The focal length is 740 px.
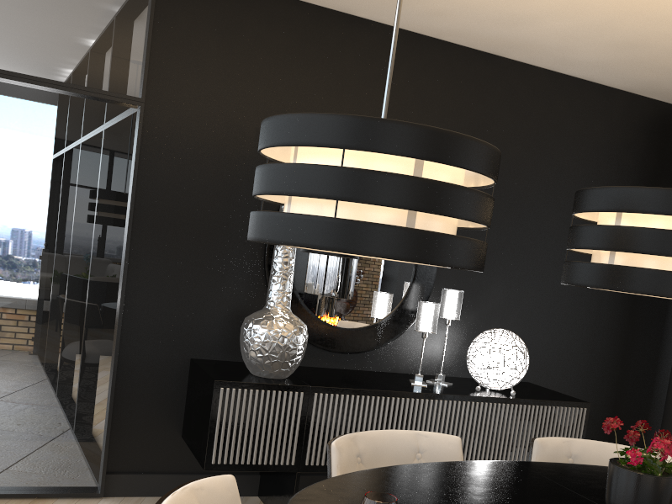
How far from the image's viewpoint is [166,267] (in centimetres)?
391

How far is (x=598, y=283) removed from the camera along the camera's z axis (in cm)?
189

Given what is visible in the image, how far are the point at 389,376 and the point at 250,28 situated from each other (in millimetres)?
2041

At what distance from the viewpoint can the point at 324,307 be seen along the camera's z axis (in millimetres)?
4234

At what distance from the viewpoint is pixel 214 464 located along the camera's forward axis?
11.3ft

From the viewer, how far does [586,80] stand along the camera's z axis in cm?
485

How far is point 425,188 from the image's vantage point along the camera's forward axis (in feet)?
4.74

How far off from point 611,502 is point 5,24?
3.29m

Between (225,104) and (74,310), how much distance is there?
4.33 feet

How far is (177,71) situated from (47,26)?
2.06ft

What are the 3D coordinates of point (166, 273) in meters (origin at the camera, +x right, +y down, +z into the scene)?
(-0.89, 0.11, 3.92)

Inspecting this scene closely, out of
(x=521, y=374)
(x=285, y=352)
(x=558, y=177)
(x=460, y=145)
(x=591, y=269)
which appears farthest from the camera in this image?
(x=558, y=177)

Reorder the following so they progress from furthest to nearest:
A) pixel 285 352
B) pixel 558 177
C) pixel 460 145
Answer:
pixel 558 177
pixel 285 352
pixel 460 145

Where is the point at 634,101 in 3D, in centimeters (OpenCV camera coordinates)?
(197, -99, 501)

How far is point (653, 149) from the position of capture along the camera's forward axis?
509cm

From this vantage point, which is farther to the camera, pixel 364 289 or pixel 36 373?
pixel 364 289

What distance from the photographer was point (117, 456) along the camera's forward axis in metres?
3.85

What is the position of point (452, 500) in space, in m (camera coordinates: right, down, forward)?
(0.33, 0.70, 2.05)

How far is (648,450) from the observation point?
1.96m

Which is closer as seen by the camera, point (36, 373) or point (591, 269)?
point (591, 269)

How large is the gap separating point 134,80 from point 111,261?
91 centimetres

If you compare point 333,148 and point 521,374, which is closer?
point 333,148

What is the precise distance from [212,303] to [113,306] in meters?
0.51
